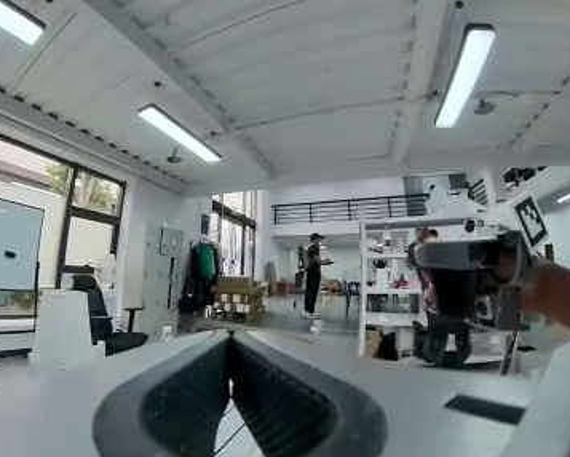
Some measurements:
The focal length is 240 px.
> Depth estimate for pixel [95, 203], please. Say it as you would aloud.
Two hundred eighty-six centimetres.
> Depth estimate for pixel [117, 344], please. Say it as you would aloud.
One hundred eighty centimetres.
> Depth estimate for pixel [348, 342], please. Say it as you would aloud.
Three hundred twenty-four centimetres.
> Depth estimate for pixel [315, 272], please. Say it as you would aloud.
Four hundred twenty-eight centimetres.
